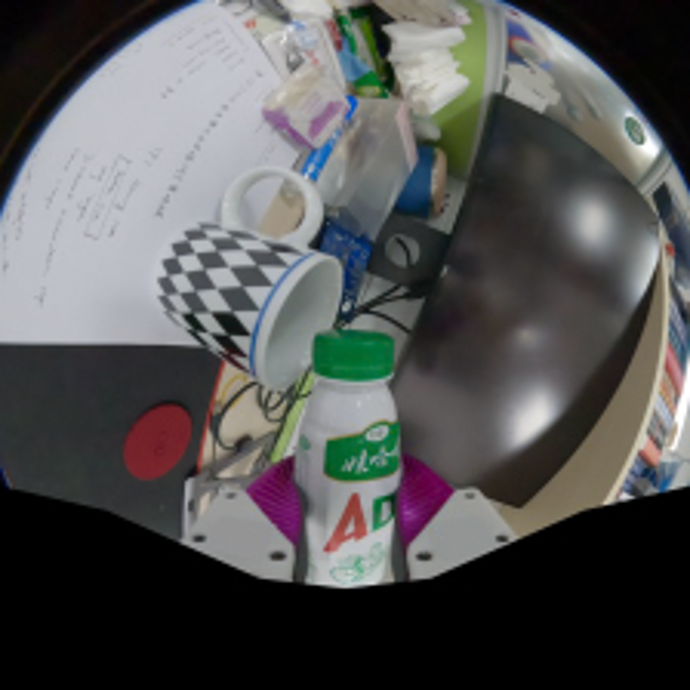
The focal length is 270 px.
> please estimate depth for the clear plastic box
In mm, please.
214
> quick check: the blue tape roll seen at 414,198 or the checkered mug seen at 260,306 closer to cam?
checkered mug
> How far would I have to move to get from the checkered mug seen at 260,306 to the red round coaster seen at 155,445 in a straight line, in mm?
187
